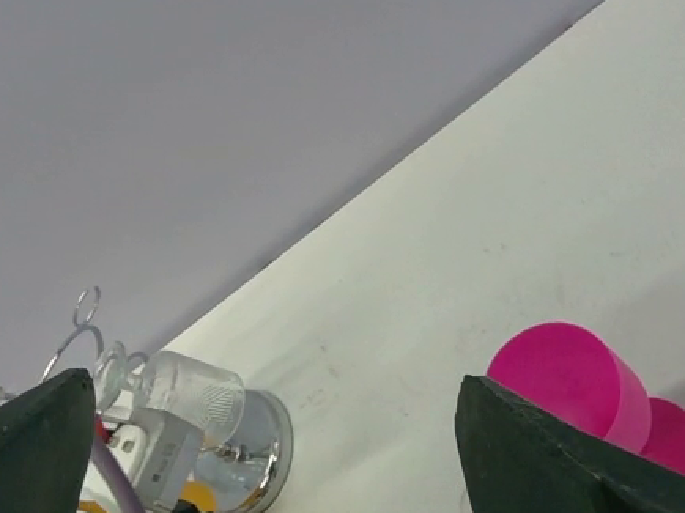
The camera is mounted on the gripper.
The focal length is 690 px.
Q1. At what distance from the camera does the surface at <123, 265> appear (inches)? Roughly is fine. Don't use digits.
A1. thirty-two inches

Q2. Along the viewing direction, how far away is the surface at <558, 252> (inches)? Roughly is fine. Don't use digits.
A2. twenty-four inches

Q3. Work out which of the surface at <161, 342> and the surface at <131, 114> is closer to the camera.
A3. the surface at <131, 114>

